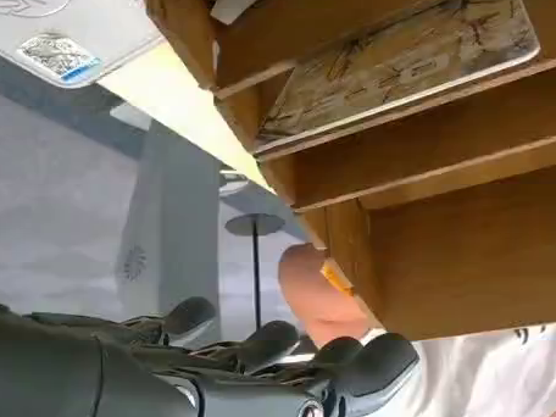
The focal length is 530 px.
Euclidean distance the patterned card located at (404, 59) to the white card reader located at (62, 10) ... 13.9cm
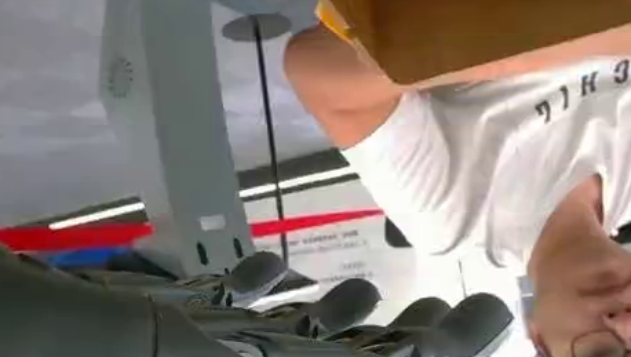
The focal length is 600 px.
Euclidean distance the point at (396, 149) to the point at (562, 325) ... 29.3cm
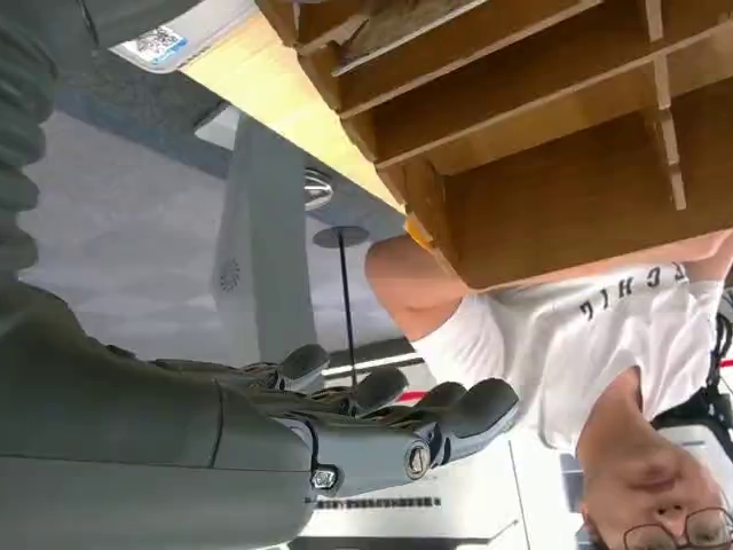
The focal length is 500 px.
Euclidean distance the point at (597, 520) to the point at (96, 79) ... 149.2cm
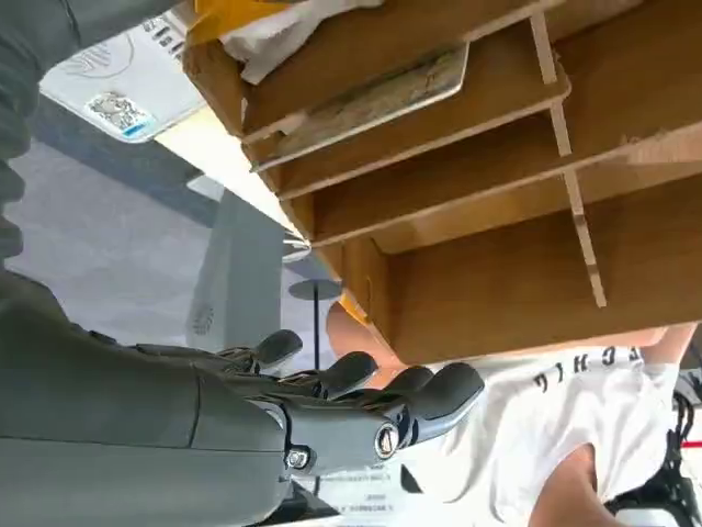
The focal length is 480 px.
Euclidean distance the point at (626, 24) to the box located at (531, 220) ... 9.3cm
